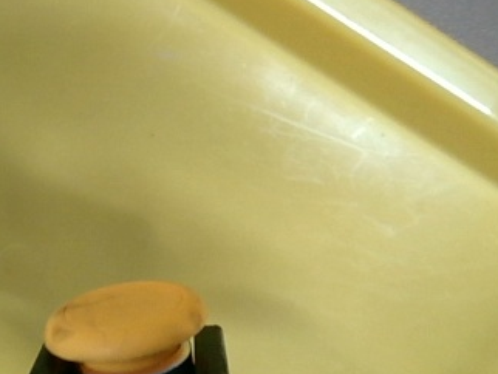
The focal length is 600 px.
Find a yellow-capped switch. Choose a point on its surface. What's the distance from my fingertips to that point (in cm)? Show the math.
Where the fingertips would meet: pixel (135, 359), depth ≈ 16.4 cm
Yellow-capped switch: pixel (127, 333), depth ≈ 13.0 cm
Ahead = object depth - fingertip depth = 13.0 - 16.4 = -3.4 cm
Right of the fingertips ≈ 0.0 cm
Down from the fingertips ≈ -1.8 cm
Total distance = √(ahead² + right² + down²) = √((-3.4)² + 0.0² + (-1.8)²) = 3.8 cm
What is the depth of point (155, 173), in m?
0.196
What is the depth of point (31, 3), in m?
0.188
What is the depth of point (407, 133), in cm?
19.2
